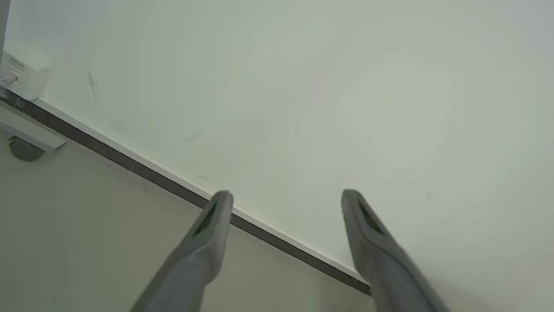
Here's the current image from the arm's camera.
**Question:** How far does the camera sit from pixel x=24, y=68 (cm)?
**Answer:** around 59.6 centimetres

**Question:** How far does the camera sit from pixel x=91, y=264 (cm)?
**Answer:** around 51.4 centimetres

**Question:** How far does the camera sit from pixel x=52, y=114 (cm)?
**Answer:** around 67.1 centimetres

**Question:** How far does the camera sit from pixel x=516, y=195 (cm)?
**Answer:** around 73.5 centimetres

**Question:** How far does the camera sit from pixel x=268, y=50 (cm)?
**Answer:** around 60.9 centimetres

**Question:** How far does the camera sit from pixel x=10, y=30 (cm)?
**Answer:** around 60.6 centimetres

